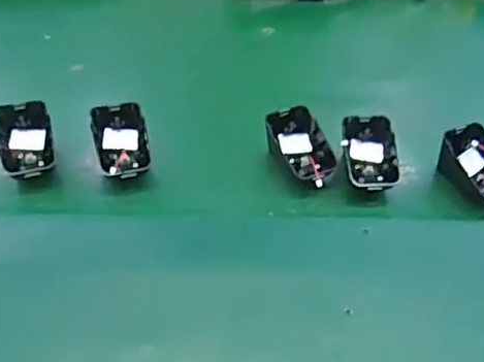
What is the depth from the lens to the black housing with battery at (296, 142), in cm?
51.4
